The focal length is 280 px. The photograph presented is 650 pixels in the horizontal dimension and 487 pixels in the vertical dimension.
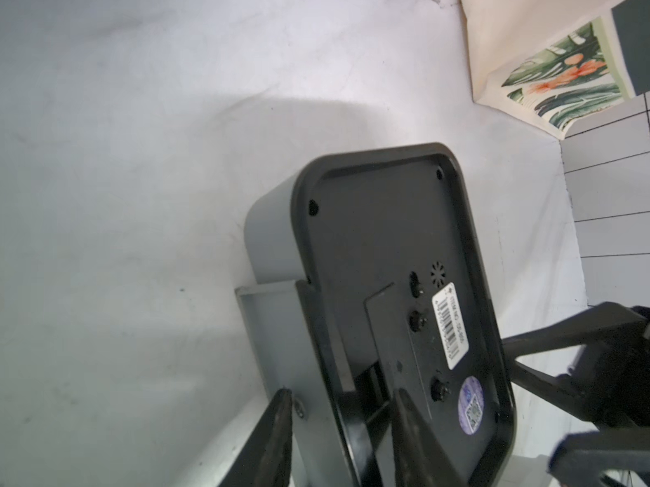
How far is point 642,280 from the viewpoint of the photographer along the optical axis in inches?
16.08

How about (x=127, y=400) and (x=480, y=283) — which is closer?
(x=127, y=400)

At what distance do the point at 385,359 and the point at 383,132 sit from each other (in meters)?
0.116

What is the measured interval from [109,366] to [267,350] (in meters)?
0.044

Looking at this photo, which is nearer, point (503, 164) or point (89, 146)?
point (89, 146)

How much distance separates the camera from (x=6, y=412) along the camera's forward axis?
0.222ft

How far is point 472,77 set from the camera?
23.7cm

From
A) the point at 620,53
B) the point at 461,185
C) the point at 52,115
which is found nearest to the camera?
the point at 52,115

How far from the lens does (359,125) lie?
146 millimetres

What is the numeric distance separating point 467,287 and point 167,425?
0.432ft

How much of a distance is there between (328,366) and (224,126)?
8.6cm

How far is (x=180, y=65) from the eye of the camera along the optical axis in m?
0.096

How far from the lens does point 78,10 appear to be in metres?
0.081

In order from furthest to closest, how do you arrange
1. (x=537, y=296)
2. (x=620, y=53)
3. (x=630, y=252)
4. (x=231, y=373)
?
(x=630, y=252), (x=537, y=296), (x=620, y=53), (x=231, y=373)

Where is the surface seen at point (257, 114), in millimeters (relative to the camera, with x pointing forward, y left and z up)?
(112, 26, 48)

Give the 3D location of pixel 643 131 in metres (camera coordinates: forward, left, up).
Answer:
(0.385, -0.463, 0.153)

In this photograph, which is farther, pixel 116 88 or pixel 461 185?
pixel 461 185

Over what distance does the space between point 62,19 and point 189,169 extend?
4.6 centimetres

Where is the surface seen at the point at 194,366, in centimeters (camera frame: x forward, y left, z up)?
(9.1, 4.2, -3.7)

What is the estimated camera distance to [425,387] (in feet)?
0.353

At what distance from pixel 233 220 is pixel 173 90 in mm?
44

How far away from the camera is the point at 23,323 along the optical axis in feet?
0.230

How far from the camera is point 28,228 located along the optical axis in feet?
0.236
